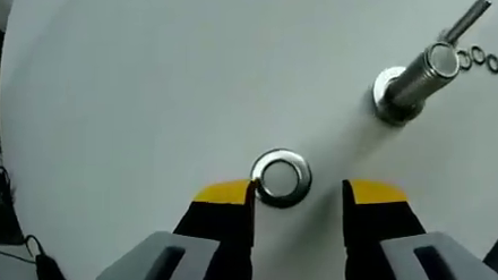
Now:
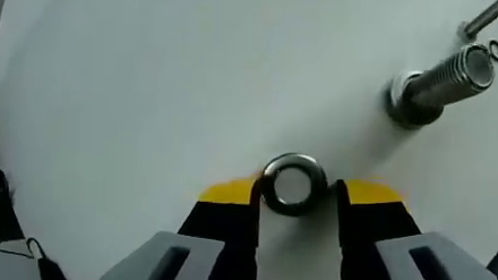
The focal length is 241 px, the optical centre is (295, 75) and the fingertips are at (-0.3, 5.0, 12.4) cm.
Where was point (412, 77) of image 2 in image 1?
[393, 79]
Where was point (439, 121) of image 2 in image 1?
[421, 118]
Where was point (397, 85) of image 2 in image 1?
[379, 86]
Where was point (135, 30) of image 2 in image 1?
[139, 40]
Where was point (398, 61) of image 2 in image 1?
[381, 65]
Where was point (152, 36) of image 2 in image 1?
[155, 46]
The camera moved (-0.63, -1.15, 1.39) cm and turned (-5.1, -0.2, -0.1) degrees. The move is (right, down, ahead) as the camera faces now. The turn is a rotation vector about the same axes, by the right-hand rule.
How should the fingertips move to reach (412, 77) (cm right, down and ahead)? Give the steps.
Match in image 1: (393, 79)
Lens distortion: large, but it has little effect on this depth
With the camera's turn undone = (393, 79) rotated by (5.1, 0.2, 0.1) degrees = (394, 58)
Parallax in y = 58 − 77 = -19 px
Pixels from centre = 58 − 75 = -17 px
Depth = (focal length × move down − pixels from centre × move ahead) / parallax = (241 × (-1.15) − (-17) × 1.39) / (-19) = (-277.15 − (-23.63)) / (-19) = -253.52 / (-19) = 13.3 cm
Right of the camera ≈ 7.1 cm
Down from the camera ≈ 0.2 cm
From the fingertips = (right, down, depth) − fingertips = (7.1, 0.2, 13.3) − (-0.3, 5.0, 12.4) = (7.4, -4.8, 0.9) cm
Would closing now pinch that exact spot? no
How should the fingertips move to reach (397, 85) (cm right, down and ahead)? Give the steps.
Match in image 1: (379, 86)
Lens distortion: small
With the camera's turn undone = (379, 86) rotated by (5.1, 0.2, 0.1) degrees = (380, 65)
Parallax in y = 65 − 85 = -20 px
Pixels from centre = 65 − 75 = -10 px
Depth = (focal length × move down − pixels from centre × move ahead) / parallax = (241 × (-1.15) − (-10) × 1.39) / (-20) = (-277.15 − (-13.9)) / (-20) = -263.25 / (-20) = 13.2 cm
Right of the camera ≈ 6.0 cm
Down from the camera ≈ 0.6 cm
From the fingertips = (right, down, depth) − fingertips = (6.0, 0.6, 13.2) − (-0.3, 5.0, 12.4) = (6.3, -4.4, 0.8) cm
Would closing now pinch that exact spot? no
